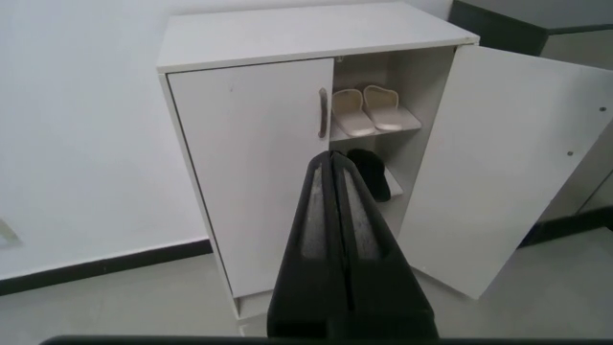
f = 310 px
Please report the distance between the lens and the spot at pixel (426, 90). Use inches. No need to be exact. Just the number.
25
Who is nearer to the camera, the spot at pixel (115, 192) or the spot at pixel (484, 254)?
spot at pixel (484, 254)
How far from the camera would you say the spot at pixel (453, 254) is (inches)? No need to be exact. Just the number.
29
